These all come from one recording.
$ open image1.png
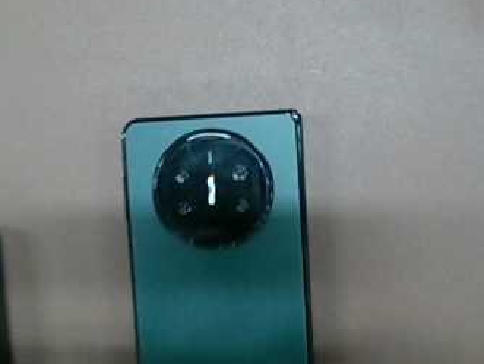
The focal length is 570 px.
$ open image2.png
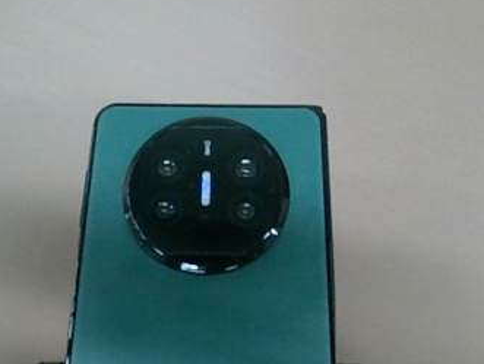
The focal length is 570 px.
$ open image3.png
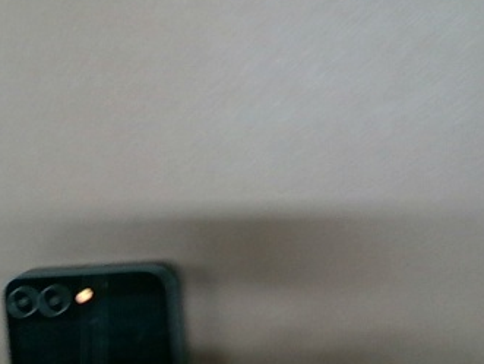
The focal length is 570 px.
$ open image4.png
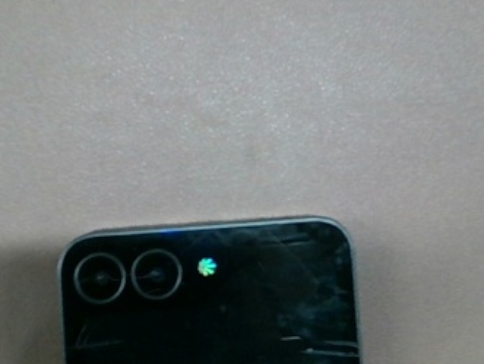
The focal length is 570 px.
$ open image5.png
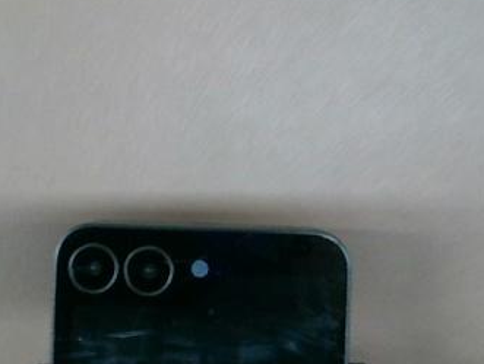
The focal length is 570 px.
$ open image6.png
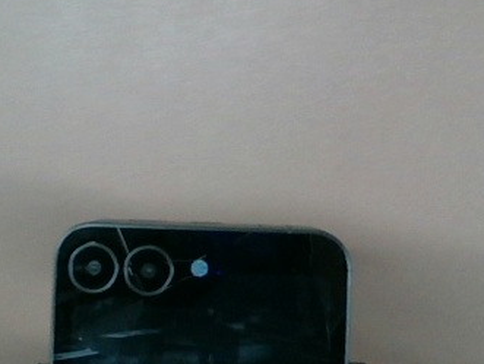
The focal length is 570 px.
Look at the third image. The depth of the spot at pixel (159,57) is 23.0 centimetres.
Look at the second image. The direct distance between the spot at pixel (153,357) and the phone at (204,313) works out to 1.7 centimetres.
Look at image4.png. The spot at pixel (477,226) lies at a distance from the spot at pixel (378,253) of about 2.9 centimetres.
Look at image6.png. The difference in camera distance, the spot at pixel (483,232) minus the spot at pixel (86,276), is 9.8 centimetres.
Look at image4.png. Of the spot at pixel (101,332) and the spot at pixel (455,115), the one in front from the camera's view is the spot at pixel (101,332).
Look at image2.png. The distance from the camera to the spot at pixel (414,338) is 23.9 centimetres.
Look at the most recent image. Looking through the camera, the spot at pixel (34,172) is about 23.2 centimetres away.
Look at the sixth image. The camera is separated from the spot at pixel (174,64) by 22.9 centimetres.
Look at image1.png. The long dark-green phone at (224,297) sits 21.1 centimetres from the camera.
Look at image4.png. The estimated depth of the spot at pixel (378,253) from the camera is 15.2 centimetres.
